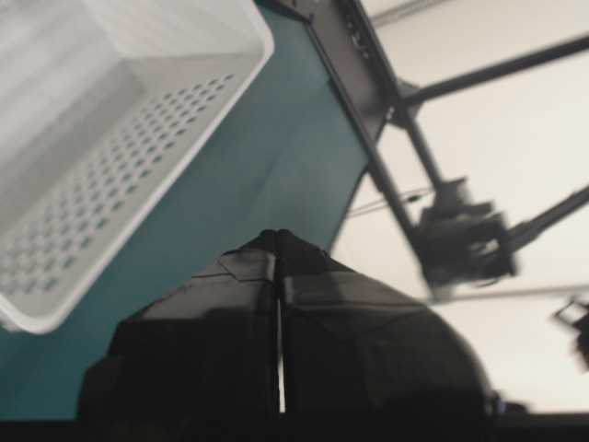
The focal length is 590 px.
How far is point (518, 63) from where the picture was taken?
850 mm

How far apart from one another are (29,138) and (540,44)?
1.11m

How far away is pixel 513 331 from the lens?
5.165ft

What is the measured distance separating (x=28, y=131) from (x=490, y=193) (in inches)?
45.59

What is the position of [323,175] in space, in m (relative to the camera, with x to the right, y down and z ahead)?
(0.048, -0.052, 0.720)

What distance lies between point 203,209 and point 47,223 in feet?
0.61

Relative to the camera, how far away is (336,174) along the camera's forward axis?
0.74 meters

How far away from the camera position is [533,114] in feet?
4.09

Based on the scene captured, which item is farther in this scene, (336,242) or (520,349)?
(520,349)

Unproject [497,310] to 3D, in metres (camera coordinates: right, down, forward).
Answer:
(0.576, 0.252, 1.577)

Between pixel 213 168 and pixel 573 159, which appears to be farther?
pixel 573 159

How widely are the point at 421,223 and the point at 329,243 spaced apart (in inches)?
10.89

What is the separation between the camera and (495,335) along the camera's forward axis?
1.60 metres

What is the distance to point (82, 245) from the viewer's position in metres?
0.32

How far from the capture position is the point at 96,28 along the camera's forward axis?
47.0 cm

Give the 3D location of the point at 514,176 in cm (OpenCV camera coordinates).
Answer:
(52.1, -9.3, 131.9)

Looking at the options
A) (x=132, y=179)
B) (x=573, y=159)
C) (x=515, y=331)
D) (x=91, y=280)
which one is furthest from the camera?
(x=515, y=331)

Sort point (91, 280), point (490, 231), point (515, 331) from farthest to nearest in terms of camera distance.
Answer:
point (515, 331) > point (490, 231) > point (91, 280)

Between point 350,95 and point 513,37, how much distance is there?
61.7 cm

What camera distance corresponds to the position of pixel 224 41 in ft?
1.50

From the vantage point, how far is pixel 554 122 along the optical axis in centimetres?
123.3

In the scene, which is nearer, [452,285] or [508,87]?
[452,285]

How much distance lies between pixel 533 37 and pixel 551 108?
15.2 cm
